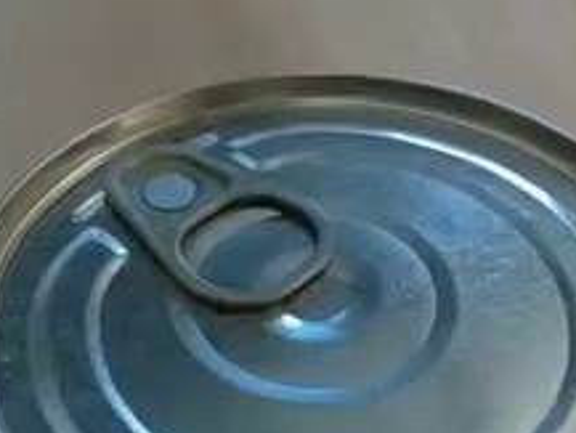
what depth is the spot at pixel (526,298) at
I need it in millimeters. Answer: 93 mm
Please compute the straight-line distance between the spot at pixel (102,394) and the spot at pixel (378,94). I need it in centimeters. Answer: 5.2 cm
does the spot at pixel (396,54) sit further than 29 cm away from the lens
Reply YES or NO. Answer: NO
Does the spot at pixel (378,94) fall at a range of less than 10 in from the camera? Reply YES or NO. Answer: YES
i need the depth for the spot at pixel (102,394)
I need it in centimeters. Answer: 8.5 cm
